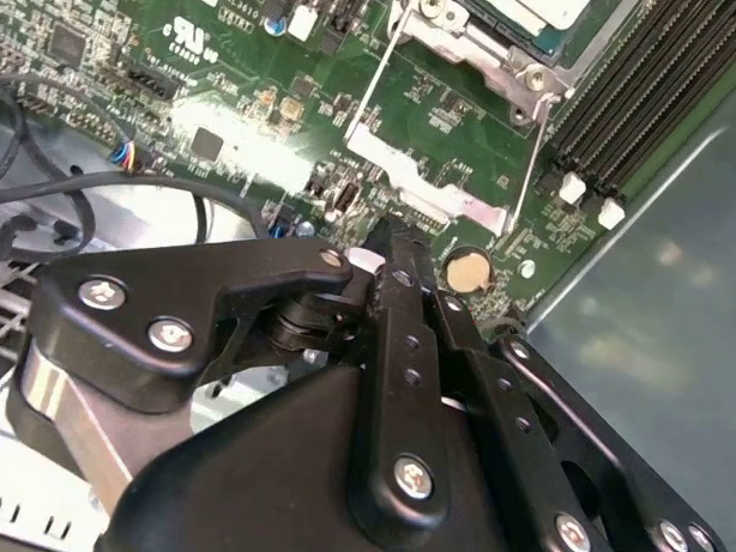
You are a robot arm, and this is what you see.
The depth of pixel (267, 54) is 17.4 centimeters.
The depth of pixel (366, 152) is 19.1 centimeters.
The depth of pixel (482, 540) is 6.6 centimeters.
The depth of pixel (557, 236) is 20.9 centimeters.
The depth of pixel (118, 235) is 22.5 centimeters.
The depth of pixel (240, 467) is 5.9 centimeters.
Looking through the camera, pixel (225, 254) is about 9.5 centimeters away.
